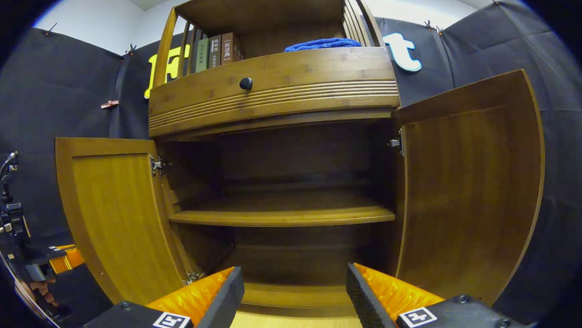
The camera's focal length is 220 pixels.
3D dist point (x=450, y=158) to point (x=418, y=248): 7.7 in.
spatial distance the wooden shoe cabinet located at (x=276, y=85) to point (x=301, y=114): 3.3 in.
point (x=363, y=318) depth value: 3.4 in.
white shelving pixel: Can't see any white shelving.
